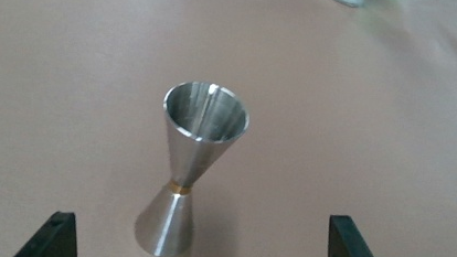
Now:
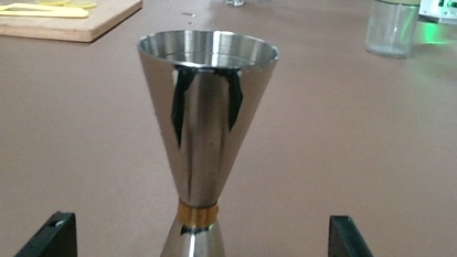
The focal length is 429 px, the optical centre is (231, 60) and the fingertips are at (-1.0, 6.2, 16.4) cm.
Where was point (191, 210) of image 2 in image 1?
[178, 186]
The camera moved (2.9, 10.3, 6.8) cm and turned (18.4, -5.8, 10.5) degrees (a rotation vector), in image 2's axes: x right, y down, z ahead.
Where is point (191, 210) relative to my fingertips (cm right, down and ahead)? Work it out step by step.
Match in image 1: (178, 186)
Lens distortion: small
Without the rotation = (178, 186) rotated by (-18.4, 5.8, -10.5) degrees = (258, 361)
Parallax in y = 361 - 210 = 151 px
Pixels from centre = 361 - 60 = 301 px
Depth = (focal length * move down - pixels from centre * move ahead) / parallax = (429 * 10.3 - 301 * 6.8) / 151 = (4418.7 - 2046.8) / 151 = 2371.9 / 151 = 15.7 cm
Right of the camera = (x - centre x) * depth / focal length = (191 - 231) * 15.7 / 429 = -1.5 cm
Down from the camera = (y - centre y) * depth / focal length = (210 - 60) * 15.7 / 429 = 5.5 cm
From the fingertips = (right, down, depth) - fingertips = (-1.5, 5.5, 15.7) - (-1.0, 6.2, 16.4) = (-0.5, -0.7, -0.7) cm
Between the fingers? yes
